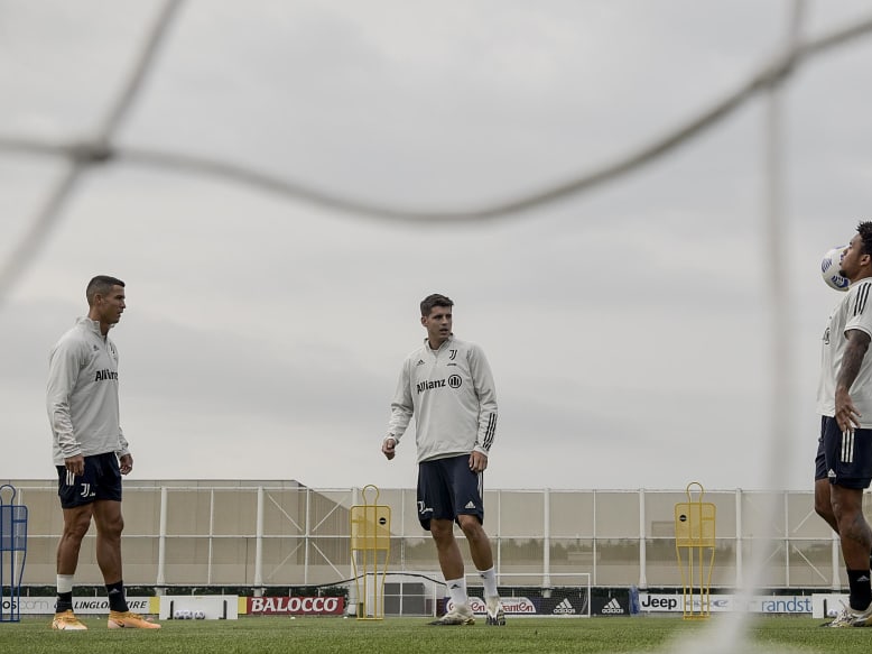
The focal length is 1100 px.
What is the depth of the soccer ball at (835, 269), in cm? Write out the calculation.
Opposite edges: (832, 248), (838, 291)
Physical size ≈ 25.6 cm
Size in the image = √((838 − 832)² + (291 − 248)²) = 43 px
Depth = focal length × physical size ÷ size in the image = 1100 × 25.6 ÷ 43 = 654.9 cm
